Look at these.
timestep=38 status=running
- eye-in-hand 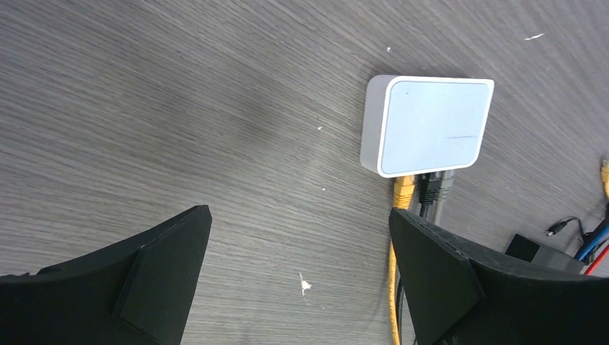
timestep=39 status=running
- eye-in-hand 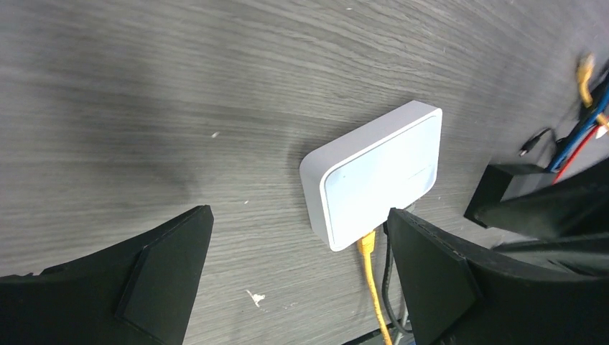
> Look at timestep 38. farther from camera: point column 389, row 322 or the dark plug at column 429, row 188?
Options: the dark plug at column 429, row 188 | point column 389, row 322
point column 389, row 322
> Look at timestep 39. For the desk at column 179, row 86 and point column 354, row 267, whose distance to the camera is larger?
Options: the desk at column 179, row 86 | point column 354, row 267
point column 354, row 267
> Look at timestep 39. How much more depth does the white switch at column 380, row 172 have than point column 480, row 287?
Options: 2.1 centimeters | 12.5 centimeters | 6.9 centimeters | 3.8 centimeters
12.5 centimeters
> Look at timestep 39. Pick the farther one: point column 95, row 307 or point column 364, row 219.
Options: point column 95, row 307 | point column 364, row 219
point column 364, row 219
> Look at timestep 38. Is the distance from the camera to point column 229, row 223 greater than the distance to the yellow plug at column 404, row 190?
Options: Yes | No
No
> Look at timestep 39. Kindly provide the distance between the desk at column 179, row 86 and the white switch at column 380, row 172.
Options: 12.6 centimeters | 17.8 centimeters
12.6 centimeters
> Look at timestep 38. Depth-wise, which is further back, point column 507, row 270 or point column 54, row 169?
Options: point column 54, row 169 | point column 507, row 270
point column 54, row 169
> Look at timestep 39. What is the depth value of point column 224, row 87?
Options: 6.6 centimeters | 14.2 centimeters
14.2 centimeters
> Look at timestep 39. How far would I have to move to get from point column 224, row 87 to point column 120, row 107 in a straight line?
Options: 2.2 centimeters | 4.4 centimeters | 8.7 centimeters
4.4 centimeters
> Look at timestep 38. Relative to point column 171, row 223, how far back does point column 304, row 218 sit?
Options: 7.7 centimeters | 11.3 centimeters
11.3 centimeters
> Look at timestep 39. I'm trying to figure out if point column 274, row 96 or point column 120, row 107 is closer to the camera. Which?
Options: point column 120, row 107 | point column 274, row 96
point column 120, row 107
